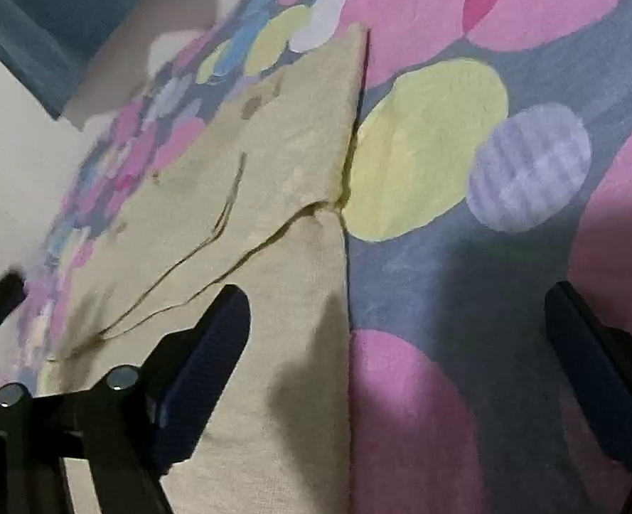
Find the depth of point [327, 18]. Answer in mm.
About 356 millimetres.
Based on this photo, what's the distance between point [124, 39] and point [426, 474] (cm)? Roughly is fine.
About 95 centimetres apart.
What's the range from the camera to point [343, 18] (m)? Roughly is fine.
Roughly 0.33 metres from the viewpoint.
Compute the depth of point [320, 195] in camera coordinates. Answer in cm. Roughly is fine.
21 centimetres, roughly.
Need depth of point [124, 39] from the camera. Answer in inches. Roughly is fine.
Depth: 31 inches.
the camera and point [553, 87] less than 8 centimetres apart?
no
